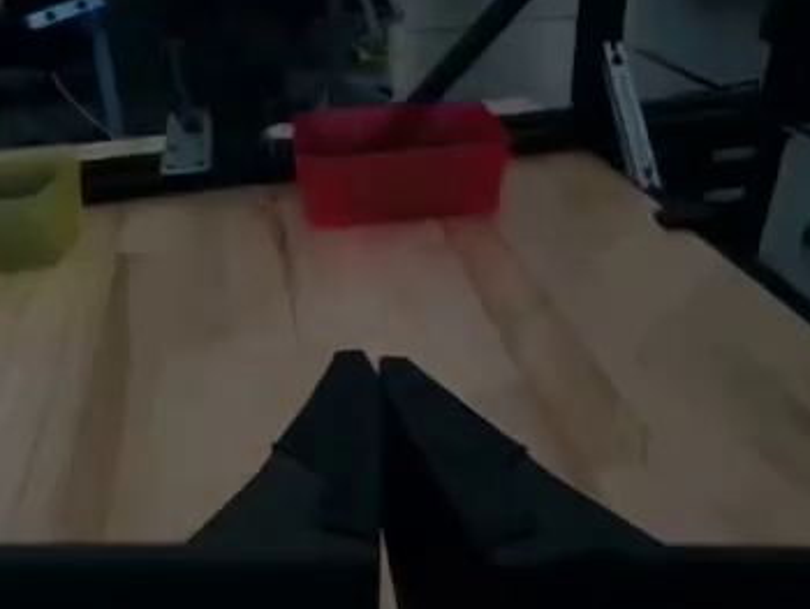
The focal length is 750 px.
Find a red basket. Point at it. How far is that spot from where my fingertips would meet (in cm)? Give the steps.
Where the fingertips would meet: at (389, 397), depth ≈ 11.0 cm
Red basket: at (394, 163), depth ≈ 63.0 cm
Forward = object depth - fingertip depth = 63.0 - 11.0 = 52.0 cm
Right of the fingertips ≈ 5.2 cm
Down from the fingertips ≈ -10.6 cm
Straight-line distance = √(forward² + right² + down²) = √(52.0² + 5.2² + (-10.6)²) = 53.3 cm
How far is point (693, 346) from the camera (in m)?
0.474
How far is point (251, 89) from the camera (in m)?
0.731
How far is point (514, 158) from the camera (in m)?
0.768
